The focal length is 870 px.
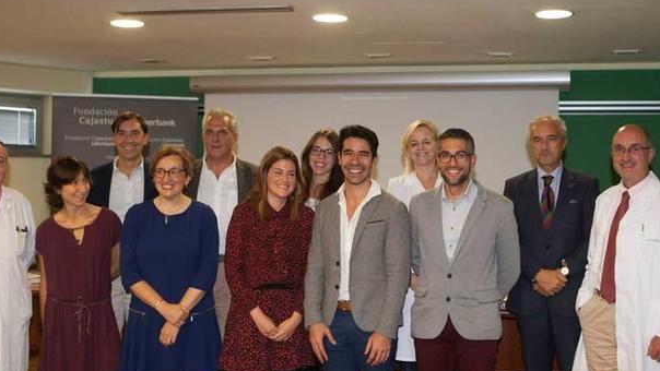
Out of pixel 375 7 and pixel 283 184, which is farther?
pixel 375 7

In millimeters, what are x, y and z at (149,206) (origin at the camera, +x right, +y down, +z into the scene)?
(-778, 91, 3782)

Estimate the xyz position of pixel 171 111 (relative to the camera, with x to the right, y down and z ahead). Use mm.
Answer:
(-1424, -663, 7838)

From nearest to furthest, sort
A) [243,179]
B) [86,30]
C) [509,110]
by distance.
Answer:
[243,179] → [86,30] → [509,110]

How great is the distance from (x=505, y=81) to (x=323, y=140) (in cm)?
365

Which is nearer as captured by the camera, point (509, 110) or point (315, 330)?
point (315, 330)

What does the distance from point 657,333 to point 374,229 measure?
1.18 m

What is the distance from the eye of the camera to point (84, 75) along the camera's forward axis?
851cm

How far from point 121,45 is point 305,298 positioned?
377 cm

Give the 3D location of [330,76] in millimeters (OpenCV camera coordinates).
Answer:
(5, -949, 7562)

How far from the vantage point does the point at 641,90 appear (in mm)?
7490

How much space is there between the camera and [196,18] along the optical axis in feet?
17.7

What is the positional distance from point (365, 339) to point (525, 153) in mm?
4337

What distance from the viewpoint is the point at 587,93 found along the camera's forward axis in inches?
299

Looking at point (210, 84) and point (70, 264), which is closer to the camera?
point (70, 264)

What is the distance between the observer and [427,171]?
13.7ft

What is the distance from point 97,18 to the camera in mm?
5508

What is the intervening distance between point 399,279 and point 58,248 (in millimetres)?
1491

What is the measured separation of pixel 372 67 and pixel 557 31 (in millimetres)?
2177

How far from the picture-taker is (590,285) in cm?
363

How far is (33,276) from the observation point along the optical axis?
5.73 m

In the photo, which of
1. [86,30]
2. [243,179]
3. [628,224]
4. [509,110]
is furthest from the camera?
[509,110]

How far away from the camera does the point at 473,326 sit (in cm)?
350
